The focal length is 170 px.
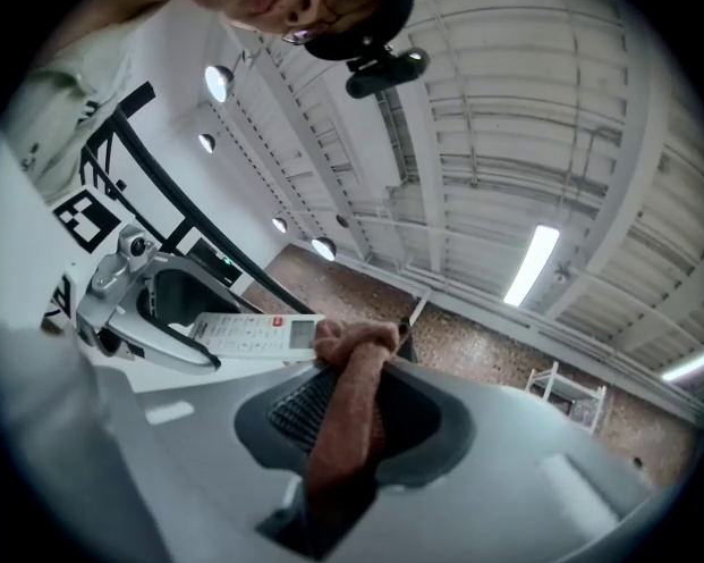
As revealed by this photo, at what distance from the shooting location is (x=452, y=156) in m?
1.417

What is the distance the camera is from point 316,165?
8.401ft

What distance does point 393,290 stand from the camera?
3484 millimetres

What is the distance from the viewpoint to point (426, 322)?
281.0 centimetres

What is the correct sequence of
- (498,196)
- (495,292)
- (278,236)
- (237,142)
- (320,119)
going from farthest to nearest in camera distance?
(278,236) > (237,142) > (495,292) > (320,119) > (498,196)

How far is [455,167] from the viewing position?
1500mm

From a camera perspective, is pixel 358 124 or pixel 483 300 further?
pixel 483 300

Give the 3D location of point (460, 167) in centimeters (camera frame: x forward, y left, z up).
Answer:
(145.7, -117.8, 123.4)

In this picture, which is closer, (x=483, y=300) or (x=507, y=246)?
(x=507, y=246)

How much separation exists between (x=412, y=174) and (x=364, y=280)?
2501 mm

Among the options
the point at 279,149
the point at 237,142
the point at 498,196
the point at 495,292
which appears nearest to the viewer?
the point at 498,196

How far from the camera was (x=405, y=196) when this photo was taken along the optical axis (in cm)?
228.8

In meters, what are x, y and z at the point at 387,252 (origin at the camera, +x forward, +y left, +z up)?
(3.867, -0.811, 0.668)

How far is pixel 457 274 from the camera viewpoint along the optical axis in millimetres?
2808

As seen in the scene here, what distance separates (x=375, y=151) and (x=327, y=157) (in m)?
1.318

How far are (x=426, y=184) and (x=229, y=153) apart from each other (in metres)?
5.677

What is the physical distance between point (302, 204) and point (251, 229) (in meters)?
2.104

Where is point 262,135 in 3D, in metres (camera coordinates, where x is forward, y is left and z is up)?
(3.010, 2.118, 3.402)

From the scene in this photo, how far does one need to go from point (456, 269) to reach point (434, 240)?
0.924 meters

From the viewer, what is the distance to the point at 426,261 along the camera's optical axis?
10.173 ft

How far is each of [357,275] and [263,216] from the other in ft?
12.873

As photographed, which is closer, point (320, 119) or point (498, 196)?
point (498, 196)

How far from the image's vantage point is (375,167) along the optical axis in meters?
1.863
